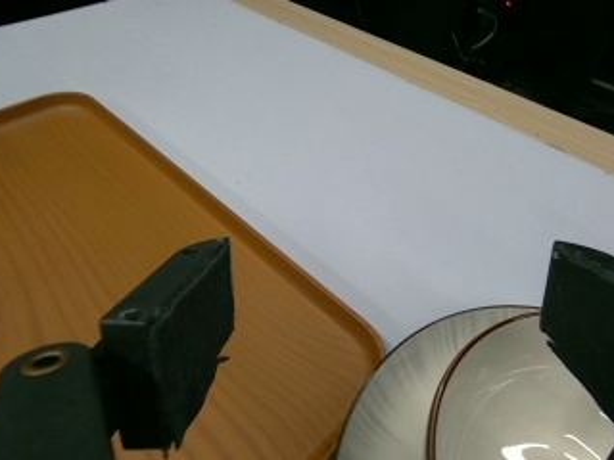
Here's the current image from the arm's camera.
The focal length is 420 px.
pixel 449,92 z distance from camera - 429 mm
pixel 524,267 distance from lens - 250 mm
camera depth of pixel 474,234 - 270 mm
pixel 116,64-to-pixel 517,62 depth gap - 1101 mm
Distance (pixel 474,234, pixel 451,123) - 130 mm
